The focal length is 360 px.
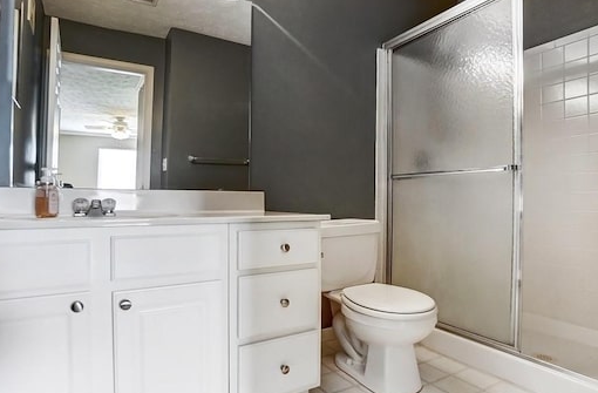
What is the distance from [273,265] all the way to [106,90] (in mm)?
998

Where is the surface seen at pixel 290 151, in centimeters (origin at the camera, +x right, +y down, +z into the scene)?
(-5, -24, 194)

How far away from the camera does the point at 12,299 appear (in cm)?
83

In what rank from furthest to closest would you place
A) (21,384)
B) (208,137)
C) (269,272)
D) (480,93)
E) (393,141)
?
(393,141), (480,93), (208,137), (269,272), (21,384)

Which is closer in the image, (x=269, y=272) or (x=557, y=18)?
(x=269, y=272)

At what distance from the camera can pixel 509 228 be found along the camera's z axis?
1841 mm

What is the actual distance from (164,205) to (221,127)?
1.53 feet

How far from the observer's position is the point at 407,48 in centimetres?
231

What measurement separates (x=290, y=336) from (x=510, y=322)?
1.16 metres

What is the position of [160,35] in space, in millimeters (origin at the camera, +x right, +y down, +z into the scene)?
(-615, -704, 1574)

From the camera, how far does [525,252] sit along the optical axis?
7.33 ft

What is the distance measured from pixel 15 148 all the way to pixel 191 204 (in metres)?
0.69

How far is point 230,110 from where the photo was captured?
175 centimetres

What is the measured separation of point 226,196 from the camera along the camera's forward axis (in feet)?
5.63

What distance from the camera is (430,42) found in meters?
2.22

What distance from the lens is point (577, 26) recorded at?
90.6 inches

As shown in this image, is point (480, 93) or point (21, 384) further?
point (480, 93)

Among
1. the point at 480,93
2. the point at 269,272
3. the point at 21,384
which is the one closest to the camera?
the point at 21,384

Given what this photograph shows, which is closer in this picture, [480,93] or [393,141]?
[480,93]

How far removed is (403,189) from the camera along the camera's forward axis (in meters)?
2.30

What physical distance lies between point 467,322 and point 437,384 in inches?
17.6

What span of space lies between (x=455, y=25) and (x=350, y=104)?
690 mm

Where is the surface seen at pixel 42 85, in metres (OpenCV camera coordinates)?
(-1.00, -0.44, 1.35)
